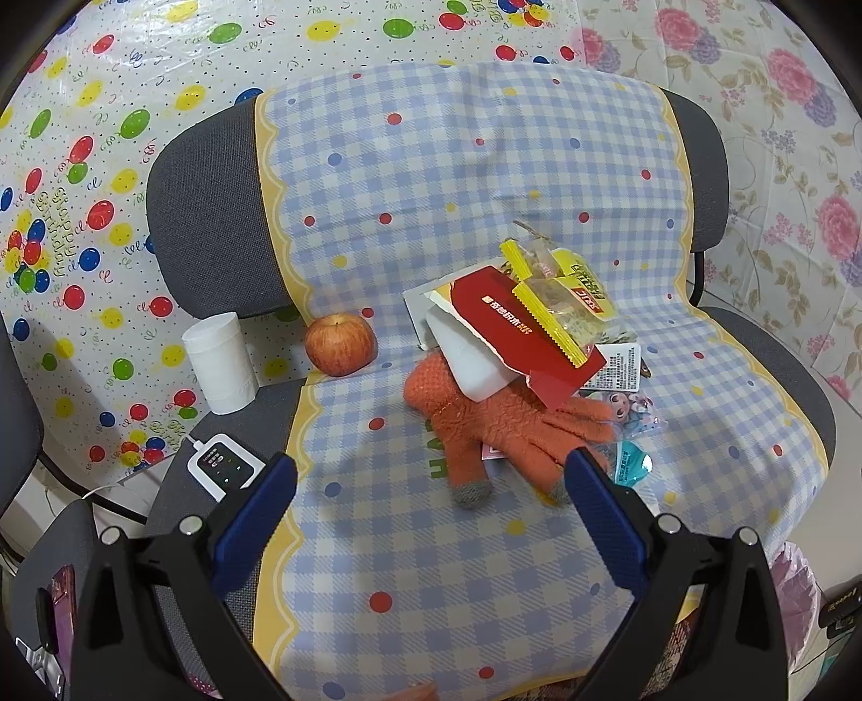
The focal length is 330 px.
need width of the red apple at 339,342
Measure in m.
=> 0.079
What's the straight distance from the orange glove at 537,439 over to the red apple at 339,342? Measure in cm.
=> 23.2
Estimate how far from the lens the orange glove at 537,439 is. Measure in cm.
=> 22.4
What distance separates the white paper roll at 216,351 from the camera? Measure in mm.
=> 312
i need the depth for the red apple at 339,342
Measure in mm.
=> 355
